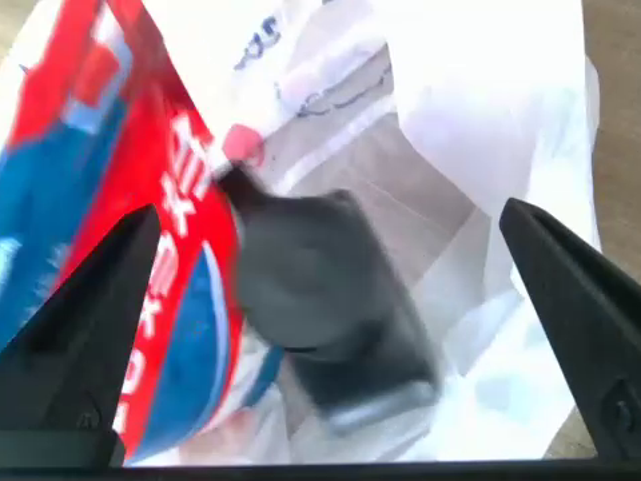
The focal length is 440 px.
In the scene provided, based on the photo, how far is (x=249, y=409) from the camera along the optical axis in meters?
0.192

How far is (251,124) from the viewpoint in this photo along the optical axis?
22.4 centimetres

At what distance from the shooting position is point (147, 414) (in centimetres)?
13.1

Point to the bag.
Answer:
(469, 120)

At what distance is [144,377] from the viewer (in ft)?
0.422

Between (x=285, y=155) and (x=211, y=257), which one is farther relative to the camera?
(x=285, y=155)

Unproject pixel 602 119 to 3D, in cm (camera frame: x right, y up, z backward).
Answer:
(13.3, 5.7, -21.4)

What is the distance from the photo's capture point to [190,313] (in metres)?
0.139

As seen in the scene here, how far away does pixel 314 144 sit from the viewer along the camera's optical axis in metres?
0.231

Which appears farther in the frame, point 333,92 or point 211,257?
point 333,92

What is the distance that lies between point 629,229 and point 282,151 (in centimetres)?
16.3

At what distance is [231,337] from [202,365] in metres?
0.015

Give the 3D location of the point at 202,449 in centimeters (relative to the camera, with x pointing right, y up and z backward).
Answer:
(-5.2, -9.2, -19.0)

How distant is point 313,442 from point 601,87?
0.215 meters

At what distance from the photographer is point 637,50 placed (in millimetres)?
222

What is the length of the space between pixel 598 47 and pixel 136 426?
268 mm

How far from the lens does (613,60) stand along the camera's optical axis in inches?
8.78
